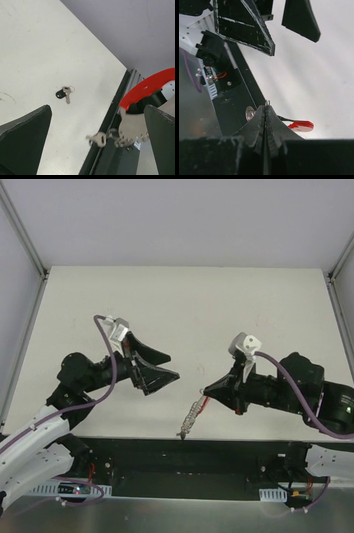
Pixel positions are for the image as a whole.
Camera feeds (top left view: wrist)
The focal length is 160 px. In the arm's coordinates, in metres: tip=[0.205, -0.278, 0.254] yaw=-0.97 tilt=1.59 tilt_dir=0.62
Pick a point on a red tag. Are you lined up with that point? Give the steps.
Red tag: at (151, 85)
Going straight down, the gripper lands at: (20, 165)
Gap right in the picture: about 0.101 m
Gap up in the picture: about 0.084 m
Picture right, in the arm's axes = (cos(yaw), sin(yaw)) = (cos(-0.97), sin(-0.97)) = (0.565, -0.825)
Picture up, in the arm's axes = (-sin(yaw), cos(yaw)) = (0.825, 0.565)
Move = gap right * picture right + gap up * picture up = 0.101 * (0.565, -0.825) + 0.084 * (0.825, 0.565) = (0.126, -0.036) m
New position = tip + move = (0.205, -0.278) + (0.126, -0.036) = (0.331, -0.314) m
Distance to move = sqrt(0.126^2 + (-0.036)^2) = 0.131 m
Lined up (within 0.02 m)? 0.131 >= 0.02, so no
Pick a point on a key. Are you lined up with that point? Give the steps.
Key: at (67, 92)
Going straight down, the gripper lands at: (20, 165)
Gap right in the picture: about 0.061 m
Gap up in the picture: about 0.201 m
Picture right, in the arm's axes = (cos(yaw), sin(yaw)) = (cos(-0.97), sin(-0.97)) = (0.565, -0.825)
Picture up, in the arm's axes = (-sin(yaw), cos(yaw)) = (0.825, 0.565)
Move = gap right * picture right + gap up * picture up = 0.061 * (0.565, -0.825) + 0.201 * (0.825, 0.565) = (0.200, 0.063) m
New position = tip + move = (0.205, -0.278) + (0.200, 0.063) = (0.405, -0.215) m
Distance to move = sqrt(0.200^2 + 0.063^2) = 0.210 m
Lined up (within 0.02 m)? 0.210 >= 0.02, so no
